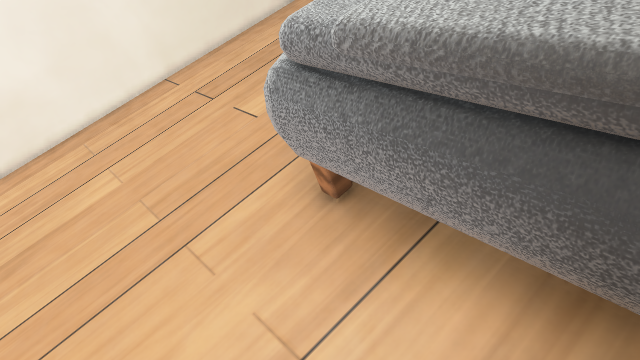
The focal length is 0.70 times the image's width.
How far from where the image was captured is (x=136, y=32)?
5.190ft

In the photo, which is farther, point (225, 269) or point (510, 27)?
point (225, 269)

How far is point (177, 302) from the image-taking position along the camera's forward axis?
799mm

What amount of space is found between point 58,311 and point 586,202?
3.004 feet

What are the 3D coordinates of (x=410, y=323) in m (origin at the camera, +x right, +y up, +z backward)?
(0.126, -0.199, -0.629)

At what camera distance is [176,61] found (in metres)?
1.70

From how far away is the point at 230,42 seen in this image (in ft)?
5.85

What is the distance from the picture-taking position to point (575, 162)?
0.41 meters

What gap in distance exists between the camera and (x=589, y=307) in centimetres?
57.0

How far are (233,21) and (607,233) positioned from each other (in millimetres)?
1661

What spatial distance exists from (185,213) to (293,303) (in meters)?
0.40

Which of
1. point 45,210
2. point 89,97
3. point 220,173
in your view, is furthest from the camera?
point 89,97

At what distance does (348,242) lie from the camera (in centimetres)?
78.1

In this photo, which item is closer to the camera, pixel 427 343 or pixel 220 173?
pixel 427 343

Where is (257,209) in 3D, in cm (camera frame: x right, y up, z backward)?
(-12.8, -6.0, -92.9)

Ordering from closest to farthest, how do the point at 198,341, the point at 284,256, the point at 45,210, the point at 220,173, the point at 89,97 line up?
the point at 198,341
the point at 284,256
the point at 220,173
the point at 45,210
the point at 89,97

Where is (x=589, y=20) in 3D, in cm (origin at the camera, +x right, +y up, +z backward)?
(23.3, 13.8, -39.1)

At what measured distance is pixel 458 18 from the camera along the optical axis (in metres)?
0.47

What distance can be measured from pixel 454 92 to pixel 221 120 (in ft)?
2.98

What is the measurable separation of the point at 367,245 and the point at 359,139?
8.56 inches

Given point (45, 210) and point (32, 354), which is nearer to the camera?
point (32, 354)

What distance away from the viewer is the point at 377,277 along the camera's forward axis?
0.71 metres

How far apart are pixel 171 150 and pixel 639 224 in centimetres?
110.4
